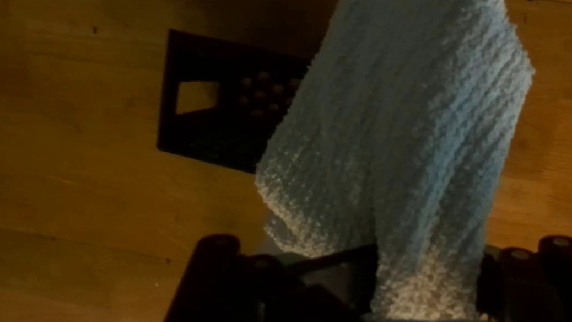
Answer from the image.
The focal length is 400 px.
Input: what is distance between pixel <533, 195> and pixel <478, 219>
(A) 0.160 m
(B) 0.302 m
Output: (B)
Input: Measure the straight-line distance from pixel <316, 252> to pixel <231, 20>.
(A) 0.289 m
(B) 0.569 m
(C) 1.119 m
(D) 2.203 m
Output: (A)
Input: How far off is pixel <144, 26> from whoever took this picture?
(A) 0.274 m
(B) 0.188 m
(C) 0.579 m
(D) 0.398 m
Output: (D)
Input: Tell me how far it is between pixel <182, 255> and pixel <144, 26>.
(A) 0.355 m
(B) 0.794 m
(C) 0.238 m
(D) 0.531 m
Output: (C)
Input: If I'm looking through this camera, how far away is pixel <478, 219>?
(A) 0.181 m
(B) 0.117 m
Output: (B)
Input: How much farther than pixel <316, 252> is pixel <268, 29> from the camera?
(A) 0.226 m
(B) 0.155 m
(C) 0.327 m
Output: (A)
